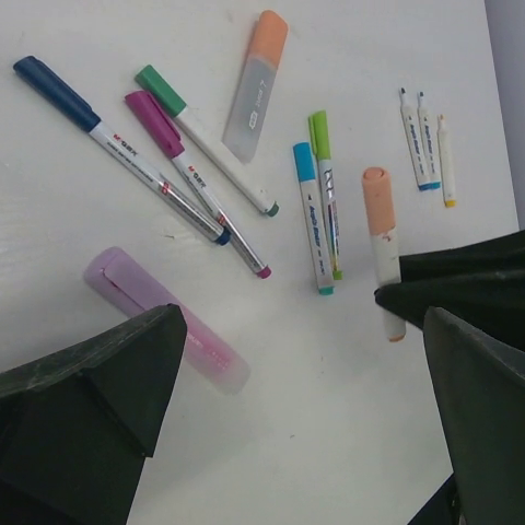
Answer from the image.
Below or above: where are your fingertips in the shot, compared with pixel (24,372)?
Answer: above
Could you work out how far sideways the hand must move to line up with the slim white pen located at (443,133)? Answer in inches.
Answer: 6.0 inches right
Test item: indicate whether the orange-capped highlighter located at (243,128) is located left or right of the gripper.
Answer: left
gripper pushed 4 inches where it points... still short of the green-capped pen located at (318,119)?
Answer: yep
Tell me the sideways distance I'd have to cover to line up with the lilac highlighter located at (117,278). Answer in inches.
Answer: 3.8 inches left
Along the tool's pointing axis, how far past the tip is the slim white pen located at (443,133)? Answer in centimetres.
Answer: ~36.7 centimetres
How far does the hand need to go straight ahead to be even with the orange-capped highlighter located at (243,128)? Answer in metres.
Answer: ~0.172 metres
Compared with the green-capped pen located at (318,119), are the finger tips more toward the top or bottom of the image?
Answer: bottom
